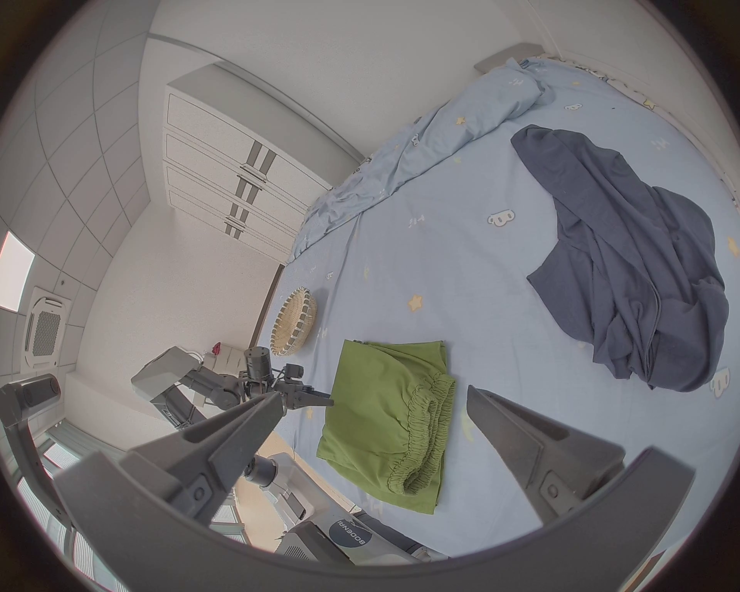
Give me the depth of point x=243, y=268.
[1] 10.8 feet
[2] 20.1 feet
1
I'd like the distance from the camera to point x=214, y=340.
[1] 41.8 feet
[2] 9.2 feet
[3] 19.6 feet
2
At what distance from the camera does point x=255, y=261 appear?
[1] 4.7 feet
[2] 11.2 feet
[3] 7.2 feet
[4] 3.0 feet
2
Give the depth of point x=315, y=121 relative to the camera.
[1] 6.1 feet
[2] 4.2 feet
2
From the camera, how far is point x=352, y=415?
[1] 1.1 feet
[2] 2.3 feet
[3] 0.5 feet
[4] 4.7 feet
1
